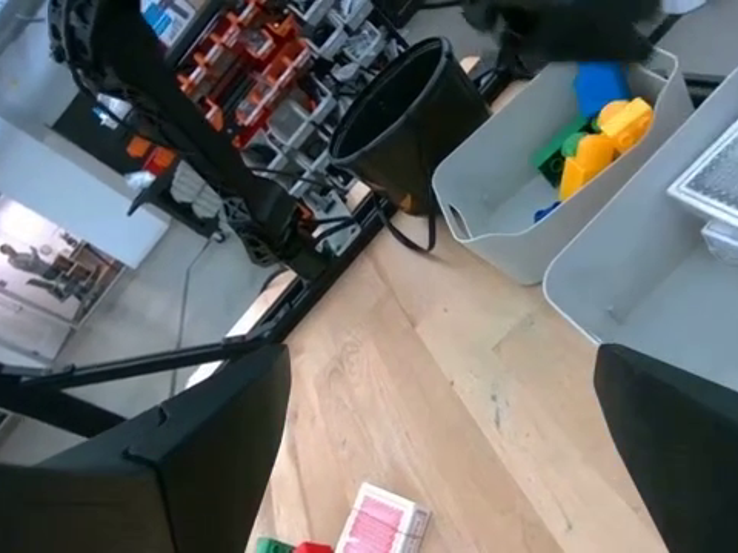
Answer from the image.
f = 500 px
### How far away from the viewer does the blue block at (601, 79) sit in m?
0.392

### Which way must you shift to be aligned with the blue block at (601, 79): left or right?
right

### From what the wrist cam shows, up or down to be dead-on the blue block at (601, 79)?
up

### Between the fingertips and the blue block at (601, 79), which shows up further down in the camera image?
the fingertips

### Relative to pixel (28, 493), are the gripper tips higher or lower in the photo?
higher

